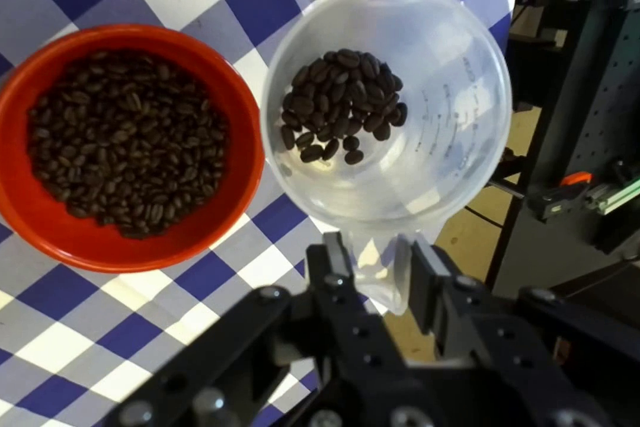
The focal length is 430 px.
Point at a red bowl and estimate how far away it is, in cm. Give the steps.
Location: (54, 222)
Edges: (106, 26), (138, 271)
Size in pixels = √((138 - 106)² + (271 - 26)²) = 247 px
True size ≈ 15.2 cm
Distance from the camera = focal length × true size / size in pixels = 430 × 15.2 / 247 = 26.5 cm
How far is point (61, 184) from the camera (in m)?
0.273
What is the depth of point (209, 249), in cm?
37.0
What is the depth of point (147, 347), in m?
0.391
